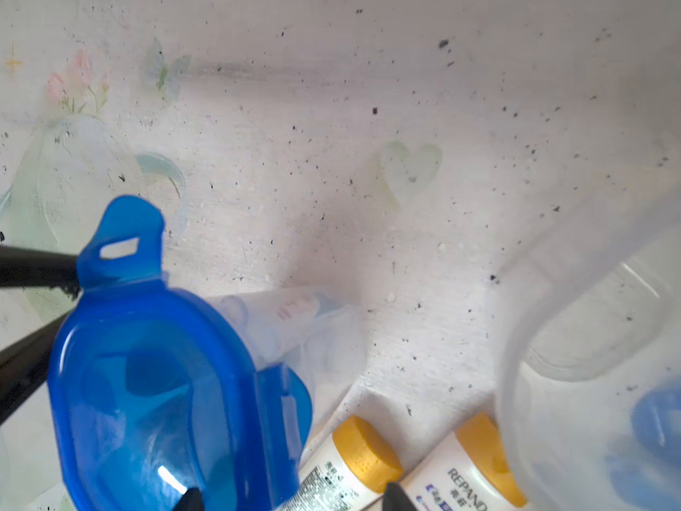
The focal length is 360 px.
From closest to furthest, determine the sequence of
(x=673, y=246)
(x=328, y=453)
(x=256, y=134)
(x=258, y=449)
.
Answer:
(x=258, y=449) → (x=673, y=246) → (x=328, y=453) → (x=256, y=134)

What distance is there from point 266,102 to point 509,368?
0.213 m

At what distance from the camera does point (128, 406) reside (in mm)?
103

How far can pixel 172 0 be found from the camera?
0.271 metres

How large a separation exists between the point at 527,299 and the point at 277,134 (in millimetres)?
176

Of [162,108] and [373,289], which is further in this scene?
[162,108]

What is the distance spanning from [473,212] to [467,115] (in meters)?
0.048

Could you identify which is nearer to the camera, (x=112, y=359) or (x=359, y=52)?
(x=112, y=359)

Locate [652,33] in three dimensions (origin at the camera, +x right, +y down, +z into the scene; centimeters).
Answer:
(13.6, -9.0, 19.2)

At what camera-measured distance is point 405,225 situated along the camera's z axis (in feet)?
0.728

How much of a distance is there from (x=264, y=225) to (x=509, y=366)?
0.169 m

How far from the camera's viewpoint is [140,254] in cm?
10.2

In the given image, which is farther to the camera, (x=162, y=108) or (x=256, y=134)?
(x=162, y=108)

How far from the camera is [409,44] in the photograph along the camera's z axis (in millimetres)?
222

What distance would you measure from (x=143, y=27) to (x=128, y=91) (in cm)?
4.5

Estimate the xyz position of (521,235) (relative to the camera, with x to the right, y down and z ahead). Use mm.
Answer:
(93, -8, 205)

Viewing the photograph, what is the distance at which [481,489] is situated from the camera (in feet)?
0.611

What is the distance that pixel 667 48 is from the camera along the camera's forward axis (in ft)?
0.624

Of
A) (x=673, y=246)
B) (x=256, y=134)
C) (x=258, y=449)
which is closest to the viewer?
(x=258, y=449)

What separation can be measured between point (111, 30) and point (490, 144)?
0.302 meters

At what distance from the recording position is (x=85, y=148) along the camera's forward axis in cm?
30.1

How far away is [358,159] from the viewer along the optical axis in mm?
230

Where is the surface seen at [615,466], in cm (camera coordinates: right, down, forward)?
(13.6, 9.9, 19.1)
